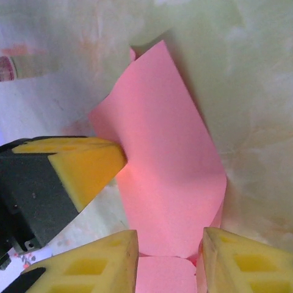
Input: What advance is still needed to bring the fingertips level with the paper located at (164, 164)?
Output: approximately 34 mm
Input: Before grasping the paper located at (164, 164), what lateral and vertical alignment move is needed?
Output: 2 mm to the left / 15 mm up
